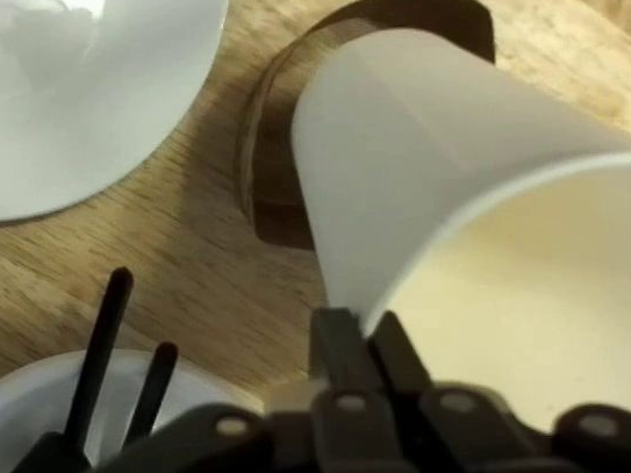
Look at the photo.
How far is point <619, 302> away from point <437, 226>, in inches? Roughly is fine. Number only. 3
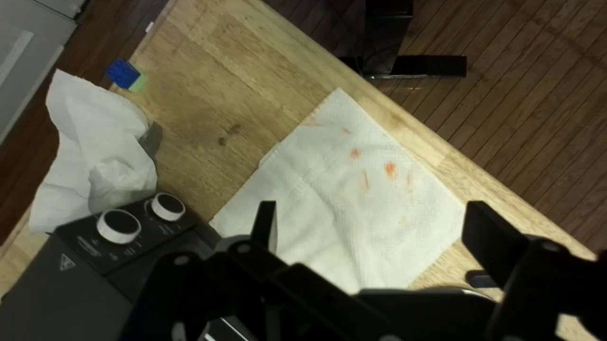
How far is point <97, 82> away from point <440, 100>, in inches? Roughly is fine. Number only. 60
